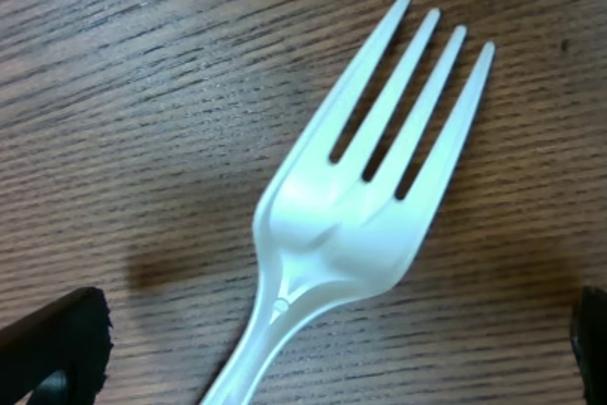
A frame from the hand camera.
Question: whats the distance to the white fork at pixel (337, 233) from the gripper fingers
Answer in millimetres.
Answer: 15

